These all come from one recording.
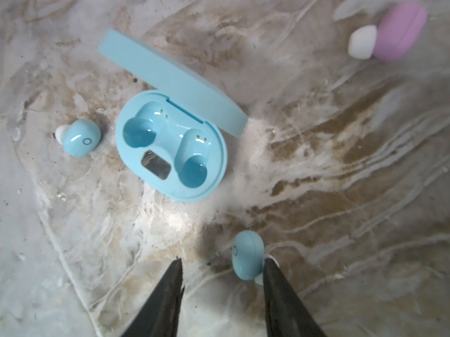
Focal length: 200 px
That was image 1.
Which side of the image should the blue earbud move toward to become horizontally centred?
right
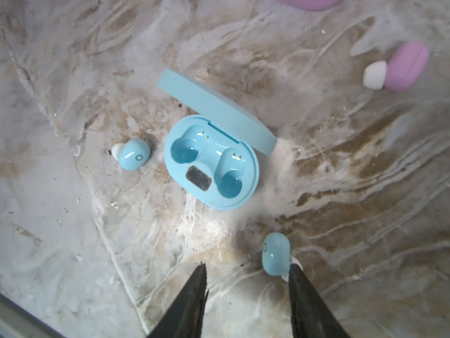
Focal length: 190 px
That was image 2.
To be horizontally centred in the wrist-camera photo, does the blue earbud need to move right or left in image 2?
right
